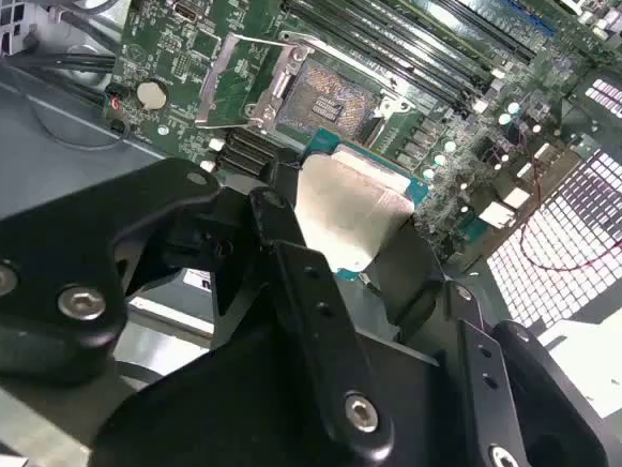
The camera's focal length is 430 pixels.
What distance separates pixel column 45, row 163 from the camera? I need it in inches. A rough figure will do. 10
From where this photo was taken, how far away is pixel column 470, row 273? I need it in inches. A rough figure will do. 13
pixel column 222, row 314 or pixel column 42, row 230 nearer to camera pixel column 42, row 230
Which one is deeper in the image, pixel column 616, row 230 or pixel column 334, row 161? pixel column 616, row 230
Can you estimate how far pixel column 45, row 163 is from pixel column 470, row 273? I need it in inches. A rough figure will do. 12
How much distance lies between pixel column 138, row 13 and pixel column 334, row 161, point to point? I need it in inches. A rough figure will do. 8
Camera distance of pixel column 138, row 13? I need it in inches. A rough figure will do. 11
